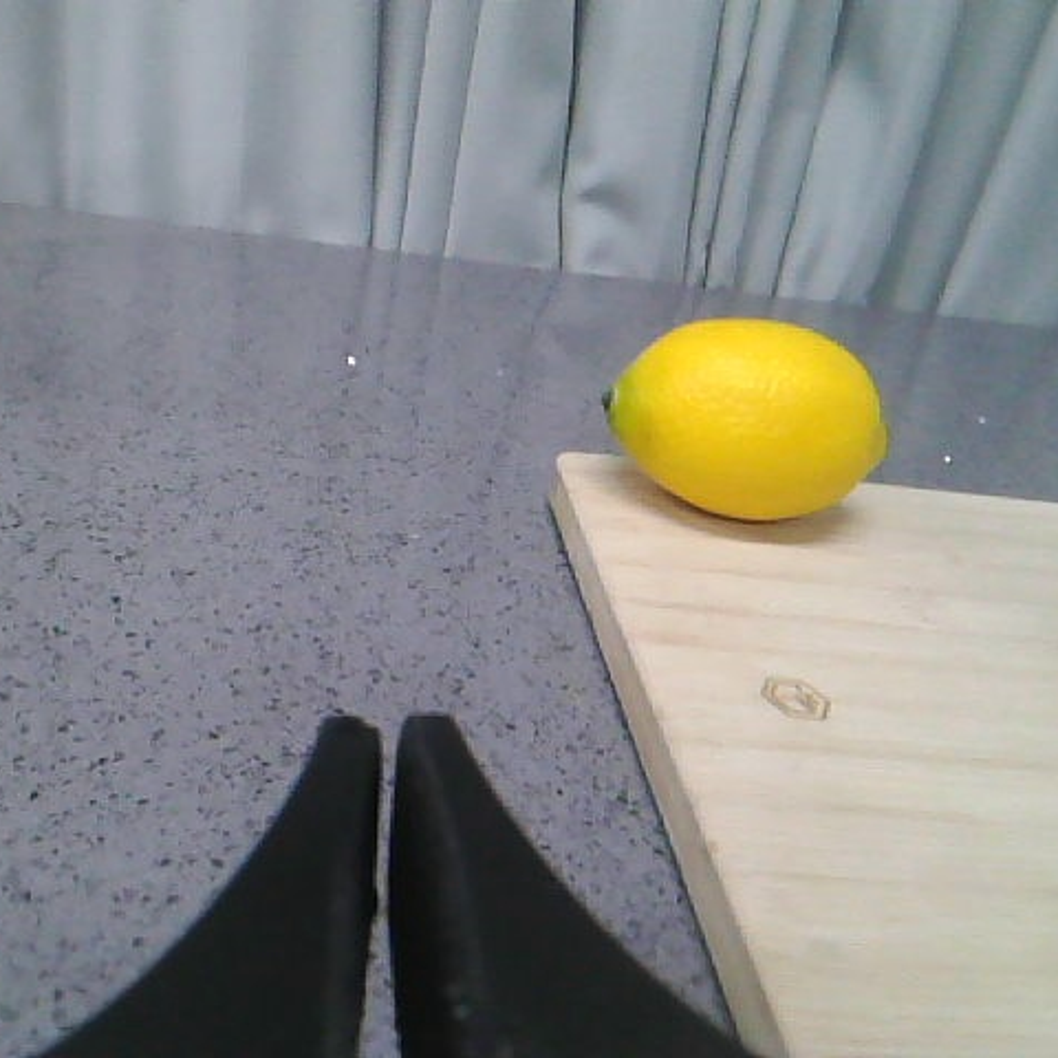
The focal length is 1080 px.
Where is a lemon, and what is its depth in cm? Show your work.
Pixel: (748, 415)
Edge pixels: (607, 419), (884, 419)
Size in pixels = 884 - 607 = 277 px
Real size ~ 8.5 cm
Depth = focal length * real size / size in pixels = 1080 * 8.5 / 277 = 33.1 cm
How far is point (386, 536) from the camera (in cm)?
36.5
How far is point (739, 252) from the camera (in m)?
0.705
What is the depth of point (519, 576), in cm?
35.2
